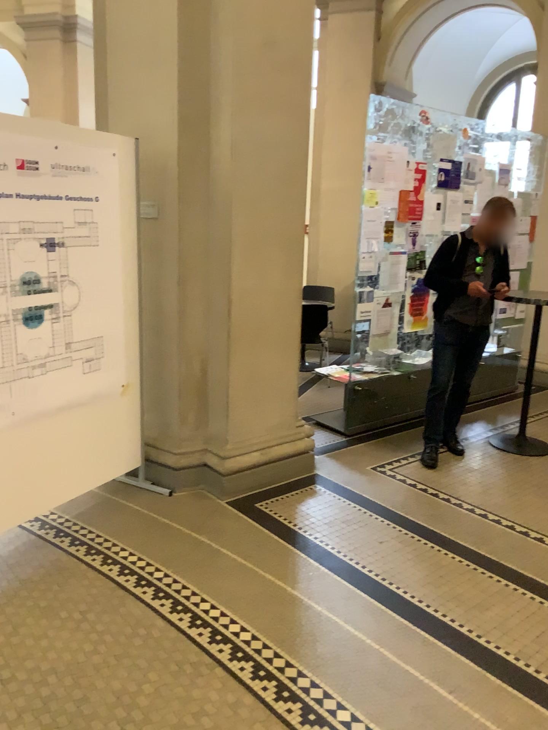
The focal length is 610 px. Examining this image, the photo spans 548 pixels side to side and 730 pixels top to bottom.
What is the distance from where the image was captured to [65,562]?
9.04ft

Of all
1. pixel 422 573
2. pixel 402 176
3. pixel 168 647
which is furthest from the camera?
pixel 402 176

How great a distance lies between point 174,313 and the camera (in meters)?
3.44

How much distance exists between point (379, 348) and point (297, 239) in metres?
1.41

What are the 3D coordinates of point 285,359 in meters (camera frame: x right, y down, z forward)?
(0.06, -0.02, 3.67)

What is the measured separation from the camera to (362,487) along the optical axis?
12.0 feet

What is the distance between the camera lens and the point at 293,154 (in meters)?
3.36

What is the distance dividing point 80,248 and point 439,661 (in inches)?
92.1

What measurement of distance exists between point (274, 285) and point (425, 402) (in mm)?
1800

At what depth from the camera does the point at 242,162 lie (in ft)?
10.5

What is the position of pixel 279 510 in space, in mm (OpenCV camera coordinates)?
(25, 814, 3340)

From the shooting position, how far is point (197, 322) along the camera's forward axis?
3447 millimetres

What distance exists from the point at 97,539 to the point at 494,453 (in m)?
2.79

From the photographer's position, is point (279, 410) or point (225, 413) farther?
point (279, 410)

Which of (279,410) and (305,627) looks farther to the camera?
(279,410)

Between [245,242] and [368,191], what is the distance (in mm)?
1325

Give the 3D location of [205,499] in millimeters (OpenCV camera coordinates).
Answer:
(-393, 769, 3420)

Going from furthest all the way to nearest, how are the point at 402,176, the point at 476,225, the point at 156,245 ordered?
the point at 402,176
the point at 476,225
the point at 156,245

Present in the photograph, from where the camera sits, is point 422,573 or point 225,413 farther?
point 225,413

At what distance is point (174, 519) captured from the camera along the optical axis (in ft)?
10.4

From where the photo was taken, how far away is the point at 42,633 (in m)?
2.29

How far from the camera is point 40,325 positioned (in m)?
2.74

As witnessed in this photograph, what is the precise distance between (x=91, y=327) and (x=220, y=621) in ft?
5.02
